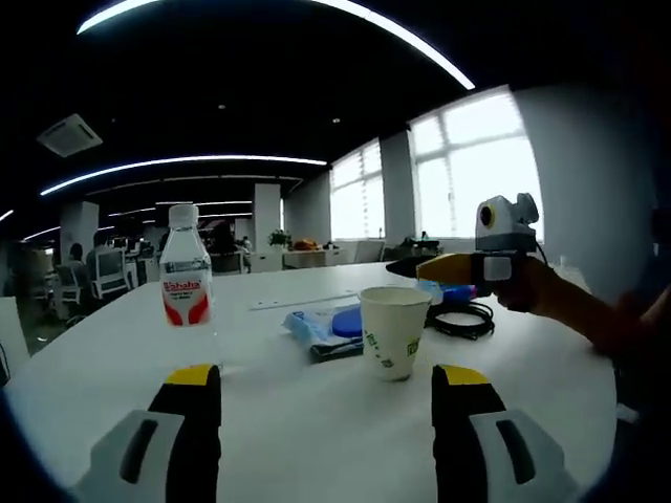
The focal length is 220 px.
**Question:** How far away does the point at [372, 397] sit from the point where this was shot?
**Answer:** Approximately 6.7 in.

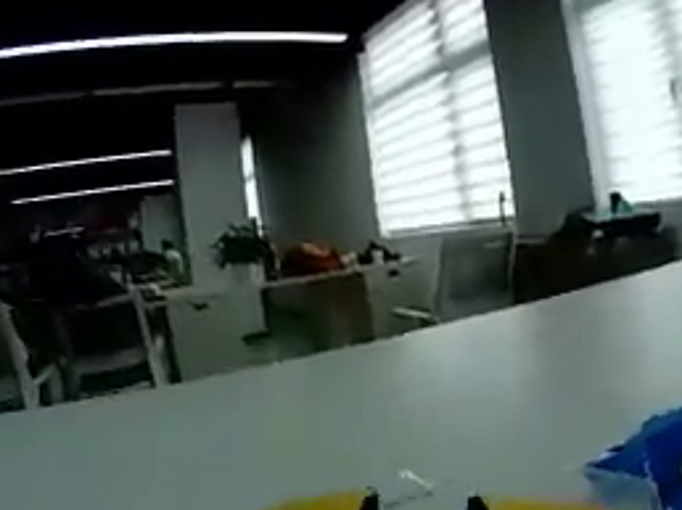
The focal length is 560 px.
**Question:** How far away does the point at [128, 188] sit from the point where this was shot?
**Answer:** Approximately 226.0 in.

